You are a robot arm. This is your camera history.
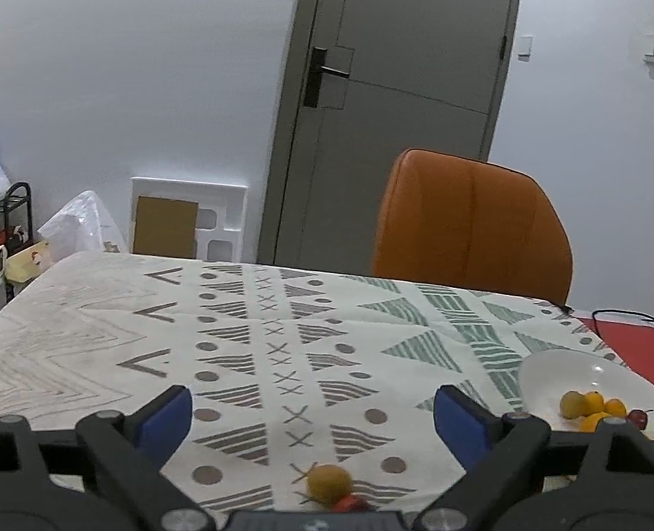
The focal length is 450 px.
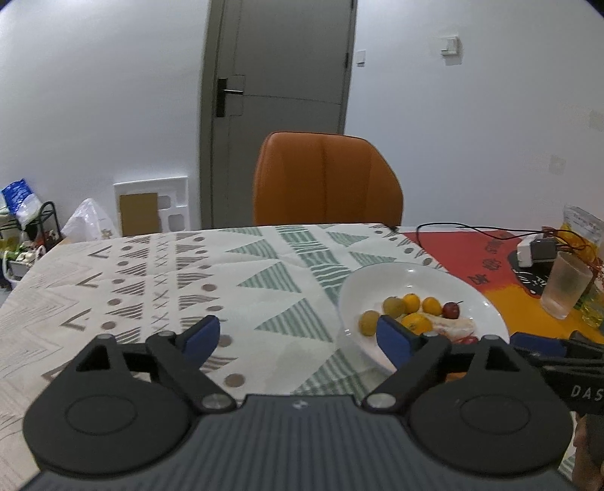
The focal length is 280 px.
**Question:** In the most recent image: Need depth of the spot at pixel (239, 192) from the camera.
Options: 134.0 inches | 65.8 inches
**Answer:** 65.8 inches

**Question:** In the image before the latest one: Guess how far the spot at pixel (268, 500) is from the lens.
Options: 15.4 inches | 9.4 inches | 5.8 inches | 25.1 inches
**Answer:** 9.4 inches

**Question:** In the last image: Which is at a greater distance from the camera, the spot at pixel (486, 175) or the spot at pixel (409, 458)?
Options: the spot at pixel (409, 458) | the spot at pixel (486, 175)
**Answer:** the spot at pixel (486, 175)

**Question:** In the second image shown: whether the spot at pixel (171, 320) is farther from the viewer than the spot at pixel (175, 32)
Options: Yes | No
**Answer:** No

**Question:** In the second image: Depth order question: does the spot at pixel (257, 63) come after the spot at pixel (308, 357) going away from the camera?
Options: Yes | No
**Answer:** Yes

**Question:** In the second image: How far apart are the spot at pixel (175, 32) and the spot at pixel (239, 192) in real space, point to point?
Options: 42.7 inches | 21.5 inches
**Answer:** 42.7 inches

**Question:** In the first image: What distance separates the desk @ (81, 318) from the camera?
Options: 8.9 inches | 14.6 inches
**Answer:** 14.6 inches

